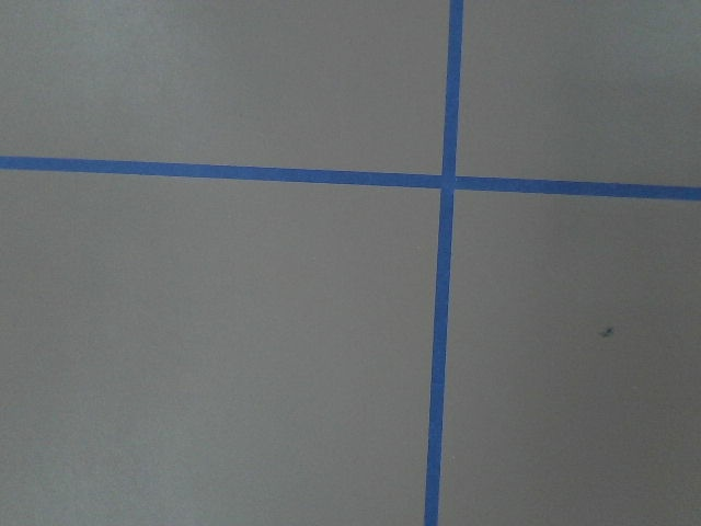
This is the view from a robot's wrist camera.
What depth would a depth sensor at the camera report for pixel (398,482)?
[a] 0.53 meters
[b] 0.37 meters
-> b
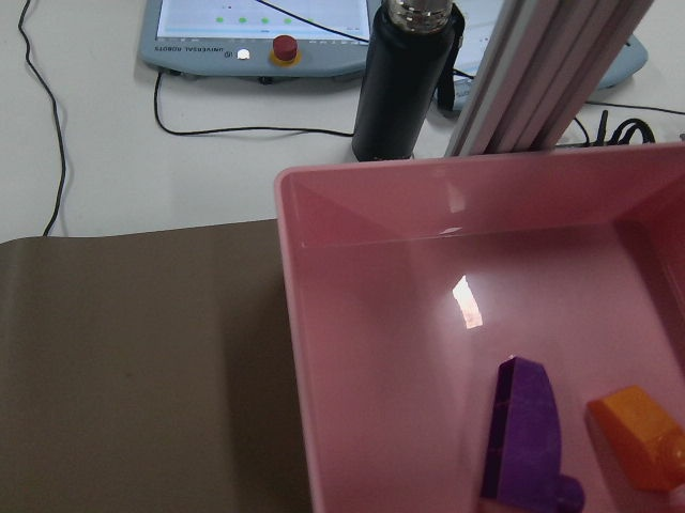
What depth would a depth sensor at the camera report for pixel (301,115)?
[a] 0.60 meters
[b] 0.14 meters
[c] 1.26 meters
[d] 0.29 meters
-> a
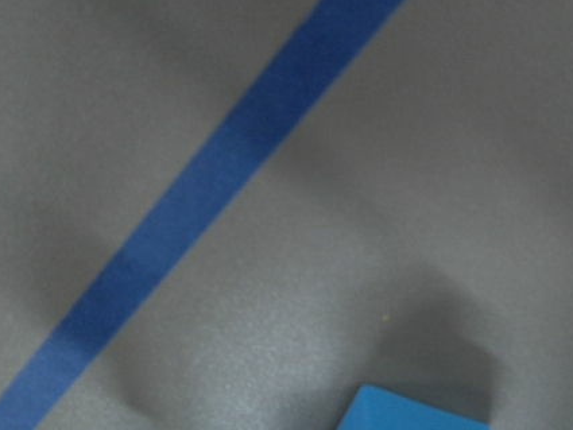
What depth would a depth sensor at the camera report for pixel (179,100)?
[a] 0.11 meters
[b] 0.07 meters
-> a
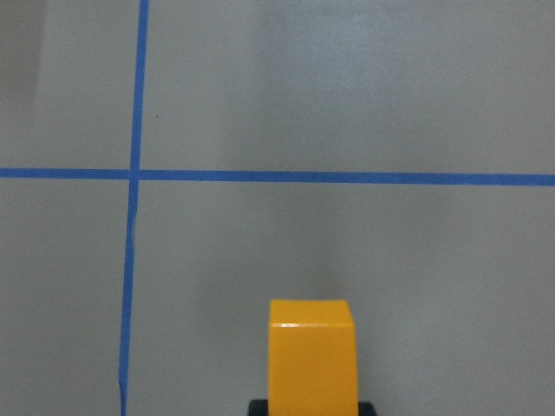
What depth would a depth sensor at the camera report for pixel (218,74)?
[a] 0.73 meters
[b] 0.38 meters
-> b
